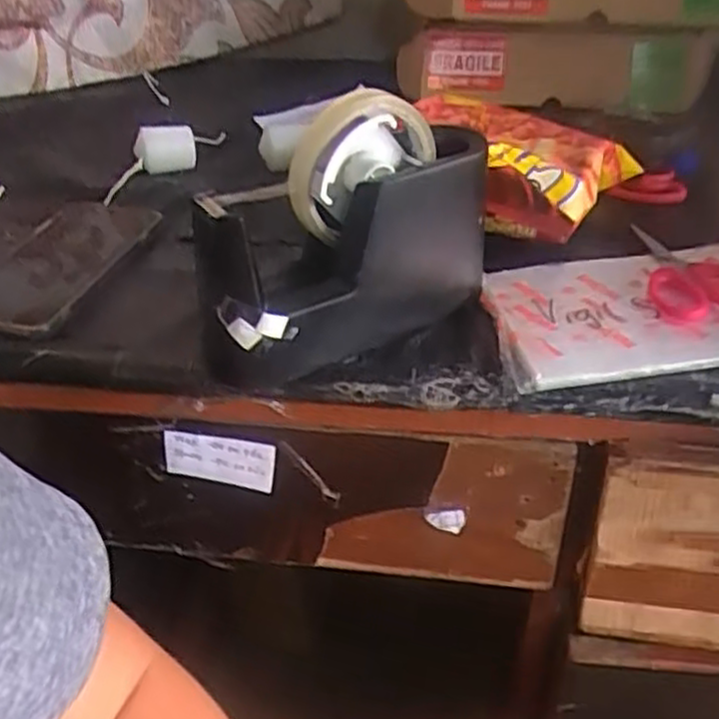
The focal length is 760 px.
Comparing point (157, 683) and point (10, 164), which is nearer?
point (157, 683)

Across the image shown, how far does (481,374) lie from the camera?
0.426 metres

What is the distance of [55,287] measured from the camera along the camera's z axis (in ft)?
3.031

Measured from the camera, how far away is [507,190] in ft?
1.550

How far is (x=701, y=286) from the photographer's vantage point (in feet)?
1.540

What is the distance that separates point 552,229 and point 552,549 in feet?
0.655

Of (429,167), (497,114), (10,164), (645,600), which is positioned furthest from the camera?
(10,164)

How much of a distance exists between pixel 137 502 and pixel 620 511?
0.300 meters

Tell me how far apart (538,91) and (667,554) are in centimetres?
53.0

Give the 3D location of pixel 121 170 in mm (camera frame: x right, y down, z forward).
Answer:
(-196, -156, 626)

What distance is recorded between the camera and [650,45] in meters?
0.762

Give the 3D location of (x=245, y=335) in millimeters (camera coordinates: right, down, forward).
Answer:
(-59, -13, 392)

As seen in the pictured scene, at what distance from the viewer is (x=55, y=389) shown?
446 millimetres

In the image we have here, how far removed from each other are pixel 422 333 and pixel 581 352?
0.091 m

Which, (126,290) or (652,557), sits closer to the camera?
(652,557)

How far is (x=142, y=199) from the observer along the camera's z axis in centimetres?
58.1

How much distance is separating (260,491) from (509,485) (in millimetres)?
154

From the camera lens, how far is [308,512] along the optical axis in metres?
0.477

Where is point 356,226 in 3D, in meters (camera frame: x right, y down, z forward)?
(-0.002, -0.074, 0.420)

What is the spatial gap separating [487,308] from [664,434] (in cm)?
12.6

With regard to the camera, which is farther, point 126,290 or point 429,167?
point 126,290

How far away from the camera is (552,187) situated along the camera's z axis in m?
0.522

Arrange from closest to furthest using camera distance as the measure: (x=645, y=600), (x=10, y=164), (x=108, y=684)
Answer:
(x=108, y=684)
(x=645, y=600)
(x=10, y=164)
